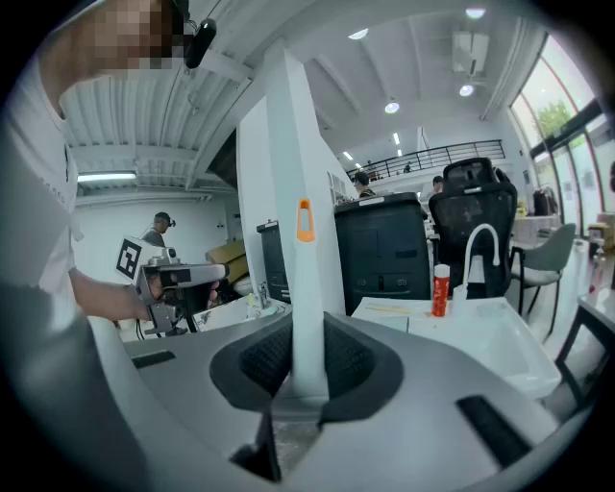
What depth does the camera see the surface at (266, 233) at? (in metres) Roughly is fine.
1.23 m

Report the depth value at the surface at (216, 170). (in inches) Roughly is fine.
89 in

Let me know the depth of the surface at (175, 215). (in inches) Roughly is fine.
104 in

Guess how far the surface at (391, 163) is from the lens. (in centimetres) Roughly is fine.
452 cm

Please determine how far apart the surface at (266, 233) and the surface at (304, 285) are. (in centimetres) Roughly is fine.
118 cm

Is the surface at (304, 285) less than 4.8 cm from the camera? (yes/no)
no

